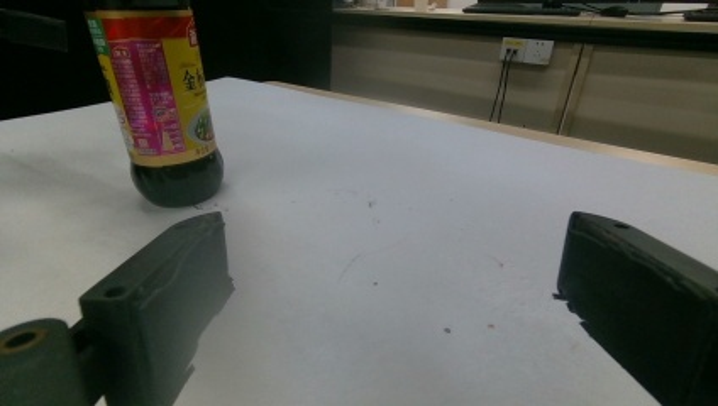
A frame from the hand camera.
(1) Which one's further back, the wall socket at (527, 51) or the bottle at (160, 109)?
Solution: the wall socket
(2) am i right that the worktop at (407, 220) is further from camera than the spot at (258, 308)
Return a boolean.
Solution: true
(3) Identify the one closer to the camera: the spot at (456, 104) or the spot at (261, 234).
Solution: the spot at (261, 234)
(4) Straight-line distance, the bottle at (160, 109) to the worktop at (407, 220), in mm?
Solution: roughly 179 millimeters
